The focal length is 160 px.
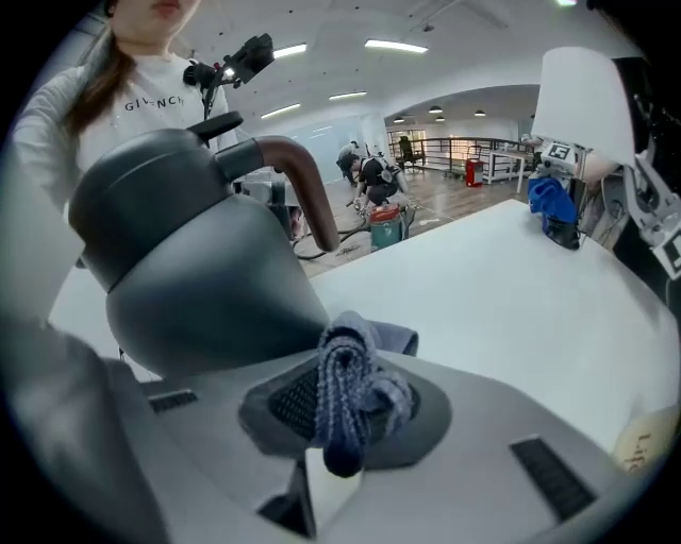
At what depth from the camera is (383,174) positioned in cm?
191.8

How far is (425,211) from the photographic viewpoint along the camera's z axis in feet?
7.11

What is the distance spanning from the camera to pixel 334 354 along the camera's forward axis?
8.4 centimetres

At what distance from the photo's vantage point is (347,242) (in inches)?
75.37

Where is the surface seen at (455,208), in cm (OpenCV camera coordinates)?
(167.6, -93.8, 207.2)

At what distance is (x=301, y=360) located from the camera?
0.08 meters

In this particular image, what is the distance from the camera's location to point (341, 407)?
7.0cm

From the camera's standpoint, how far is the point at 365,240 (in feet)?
6.16

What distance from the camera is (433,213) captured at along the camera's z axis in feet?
6.86

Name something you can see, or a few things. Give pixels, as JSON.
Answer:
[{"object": "kettle", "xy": [192, 267]}, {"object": "cloth", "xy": [351, 387]}]

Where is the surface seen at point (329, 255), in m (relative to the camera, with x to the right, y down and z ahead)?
(-0.186, -0.168, 1.810)
